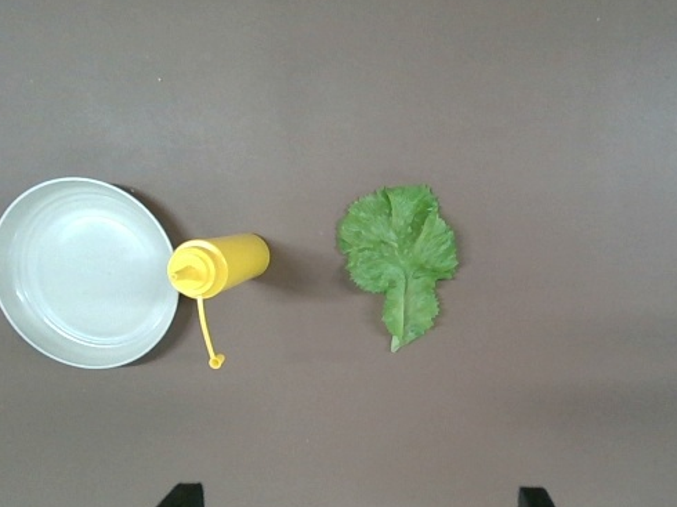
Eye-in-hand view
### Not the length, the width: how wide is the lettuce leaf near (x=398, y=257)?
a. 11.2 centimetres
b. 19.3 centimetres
a.

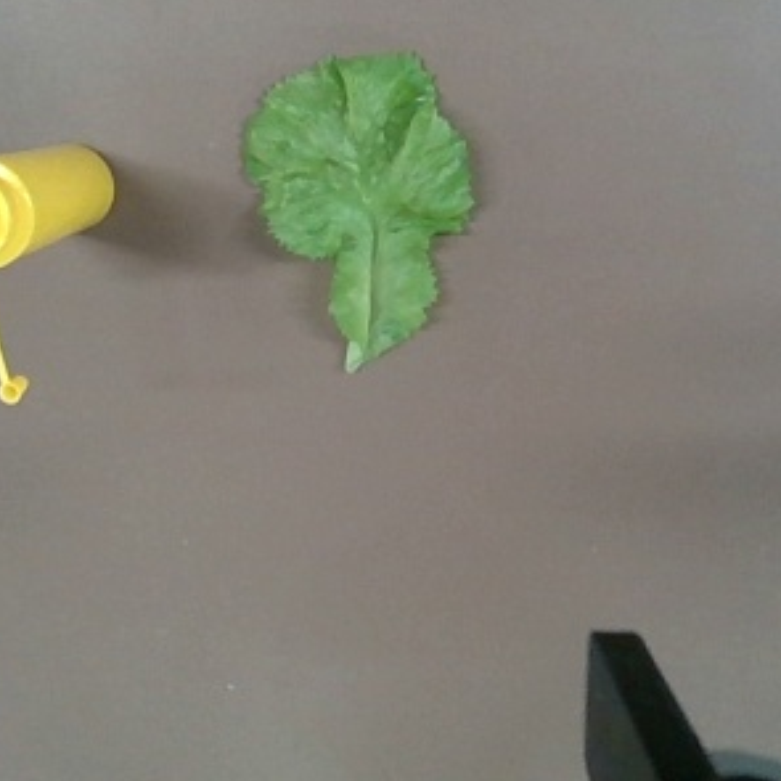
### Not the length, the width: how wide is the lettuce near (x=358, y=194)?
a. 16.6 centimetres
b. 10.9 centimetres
b.

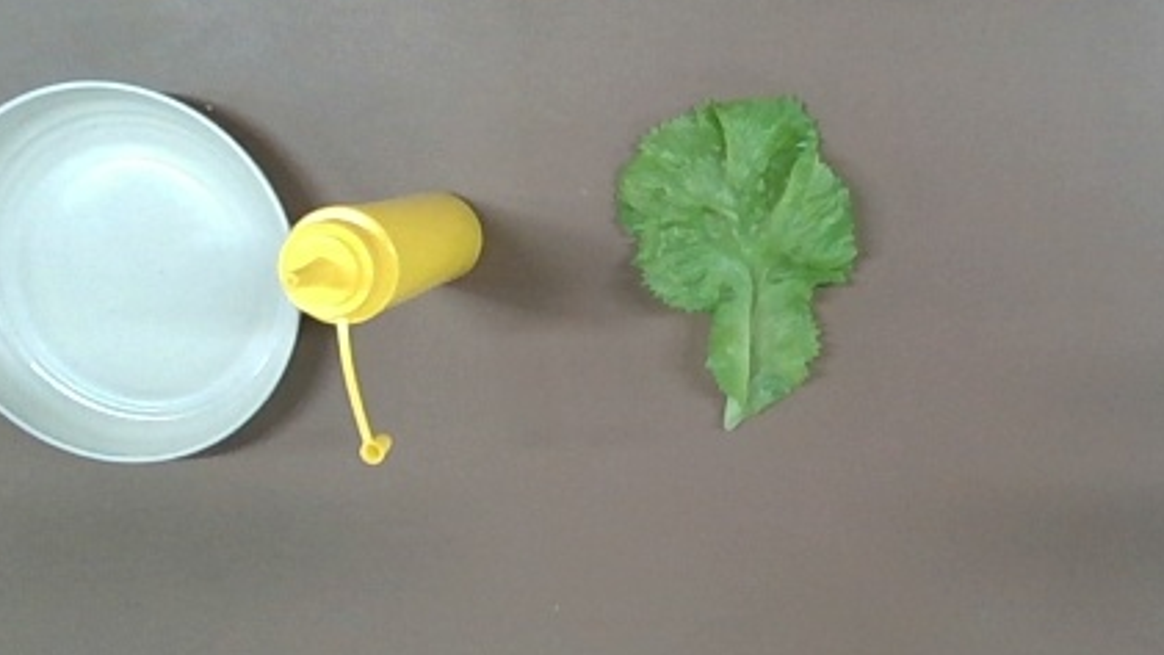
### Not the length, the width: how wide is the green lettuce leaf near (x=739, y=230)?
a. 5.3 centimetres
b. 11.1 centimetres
b.

